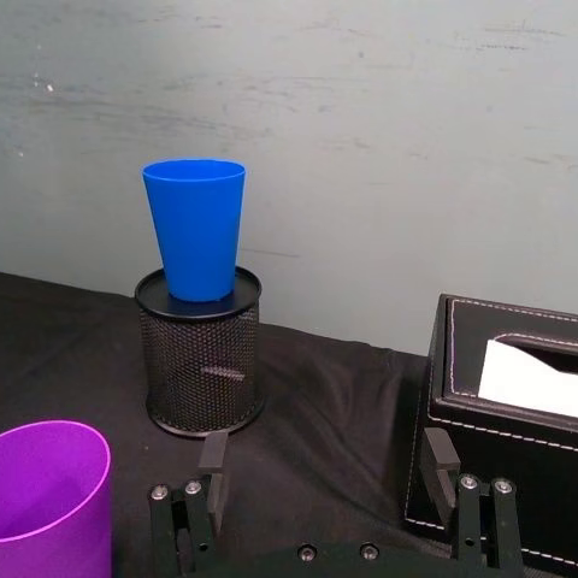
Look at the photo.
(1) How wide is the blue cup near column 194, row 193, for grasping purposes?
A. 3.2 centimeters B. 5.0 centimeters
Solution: B
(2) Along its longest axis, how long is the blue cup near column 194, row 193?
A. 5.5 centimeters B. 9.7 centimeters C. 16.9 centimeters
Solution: B
